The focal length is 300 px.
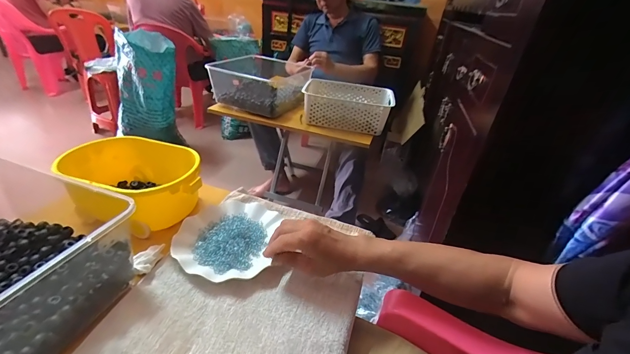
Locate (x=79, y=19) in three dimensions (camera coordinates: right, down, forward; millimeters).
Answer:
(-1589, -1063, 1994)

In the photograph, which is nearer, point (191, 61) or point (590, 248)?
point (590, 248)

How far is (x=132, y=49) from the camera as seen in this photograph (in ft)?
4.317

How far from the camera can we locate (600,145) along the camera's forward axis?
0.583 meters

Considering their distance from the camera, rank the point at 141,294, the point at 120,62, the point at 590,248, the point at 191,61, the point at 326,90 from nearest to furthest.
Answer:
the point at 141,294 → the point at 590,248 → the point at 326,90 → the point at 120,62 → the point at 191,61

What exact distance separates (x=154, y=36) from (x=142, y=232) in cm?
137.4

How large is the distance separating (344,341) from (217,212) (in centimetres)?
32.1

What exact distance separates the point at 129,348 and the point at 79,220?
0.969 ft

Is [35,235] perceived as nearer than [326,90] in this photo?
Yes

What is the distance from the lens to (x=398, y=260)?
42.4 centimetres

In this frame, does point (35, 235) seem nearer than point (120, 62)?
Yes

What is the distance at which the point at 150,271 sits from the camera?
45.1cm

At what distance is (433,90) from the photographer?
138.3 centimetres

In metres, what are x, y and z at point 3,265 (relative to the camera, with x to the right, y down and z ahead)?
(-0.418, 0.119, 0.396)

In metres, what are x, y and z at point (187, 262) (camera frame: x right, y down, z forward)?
(-0.196, 0.131, 0.455)

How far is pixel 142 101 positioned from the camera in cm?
145.0

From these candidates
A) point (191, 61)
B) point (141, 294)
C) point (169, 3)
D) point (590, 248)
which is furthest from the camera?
point (191, 61)

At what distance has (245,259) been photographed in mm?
473

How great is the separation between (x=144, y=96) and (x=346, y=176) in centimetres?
105.7

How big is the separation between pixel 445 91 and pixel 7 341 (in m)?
1.506

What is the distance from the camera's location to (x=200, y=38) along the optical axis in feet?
6.033

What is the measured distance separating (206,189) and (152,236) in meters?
0.160

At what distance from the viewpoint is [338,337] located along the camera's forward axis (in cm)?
39.3
